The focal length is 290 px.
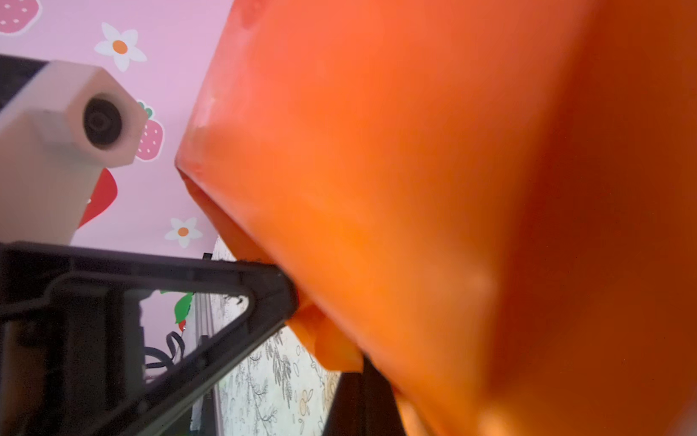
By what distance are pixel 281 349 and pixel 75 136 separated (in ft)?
0.641

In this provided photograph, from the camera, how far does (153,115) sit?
521 millimetres

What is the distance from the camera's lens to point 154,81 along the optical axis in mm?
505

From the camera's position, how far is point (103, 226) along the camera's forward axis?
54.6 cm

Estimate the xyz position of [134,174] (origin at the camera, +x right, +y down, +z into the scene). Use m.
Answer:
(-0.386, -0.075, 0.539)

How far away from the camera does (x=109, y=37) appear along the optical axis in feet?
1.510

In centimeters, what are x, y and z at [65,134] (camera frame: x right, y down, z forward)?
(-8.2, -2.3, 8.6)

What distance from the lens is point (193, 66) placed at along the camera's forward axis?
521mm

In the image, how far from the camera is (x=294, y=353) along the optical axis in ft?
0.716

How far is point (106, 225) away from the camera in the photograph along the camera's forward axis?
1.793ft

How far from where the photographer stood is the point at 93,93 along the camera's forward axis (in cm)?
9.1

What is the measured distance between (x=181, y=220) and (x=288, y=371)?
49.0 centimetres

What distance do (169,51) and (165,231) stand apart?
313mm

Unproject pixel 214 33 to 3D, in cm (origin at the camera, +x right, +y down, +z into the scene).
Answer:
(-24.1, -31.2, 51.6)

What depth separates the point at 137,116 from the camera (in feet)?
0.323
